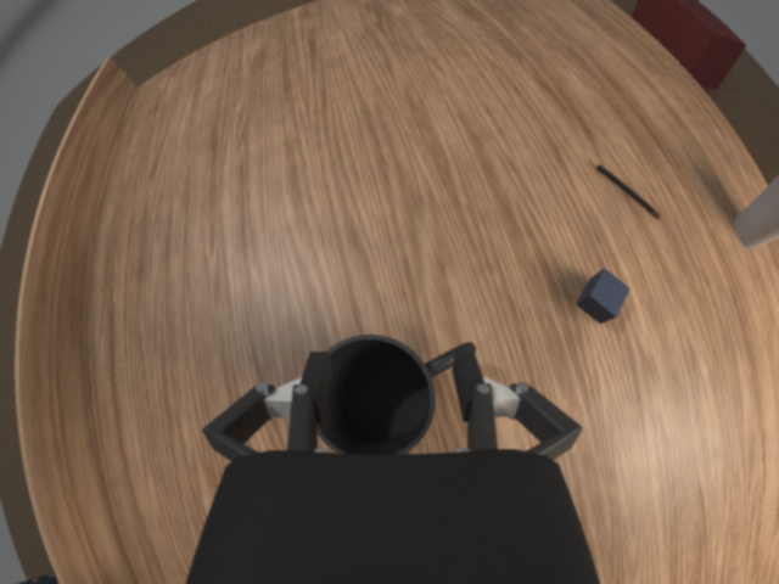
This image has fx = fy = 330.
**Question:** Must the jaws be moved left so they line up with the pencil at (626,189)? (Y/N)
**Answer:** N.

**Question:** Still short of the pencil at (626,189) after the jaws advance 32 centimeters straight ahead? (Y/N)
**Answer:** N.

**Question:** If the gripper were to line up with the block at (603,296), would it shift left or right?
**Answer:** Right, that's it.

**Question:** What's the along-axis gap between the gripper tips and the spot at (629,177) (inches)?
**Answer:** Approx. 8 inches.

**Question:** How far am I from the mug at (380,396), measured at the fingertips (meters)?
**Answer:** My estimate: 0.14 meters.

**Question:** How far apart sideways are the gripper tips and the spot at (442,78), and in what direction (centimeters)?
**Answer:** Roughly 6 centimeters right.

